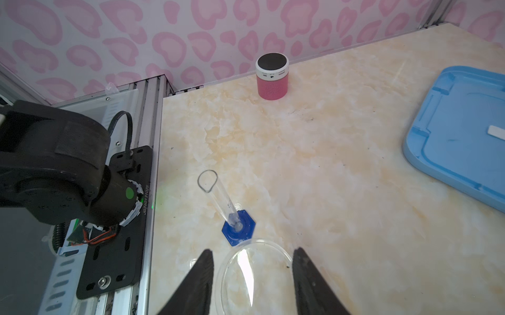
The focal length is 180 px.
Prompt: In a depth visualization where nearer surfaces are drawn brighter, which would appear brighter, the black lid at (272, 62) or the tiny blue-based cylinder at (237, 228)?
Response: the tiny blue-based cylinder

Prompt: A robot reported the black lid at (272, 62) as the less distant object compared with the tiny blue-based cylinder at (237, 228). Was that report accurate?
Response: no

